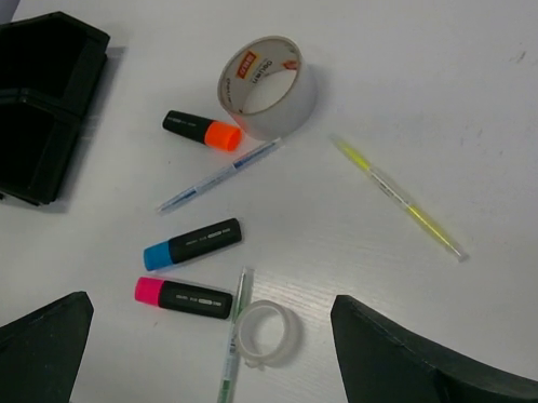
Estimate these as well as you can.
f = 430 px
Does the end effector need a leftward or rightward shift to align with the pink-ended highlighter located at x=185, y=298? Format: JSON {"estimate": "left"}
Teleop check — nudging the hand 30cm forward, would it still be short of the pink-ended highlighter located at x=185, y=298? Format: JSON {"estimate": false}
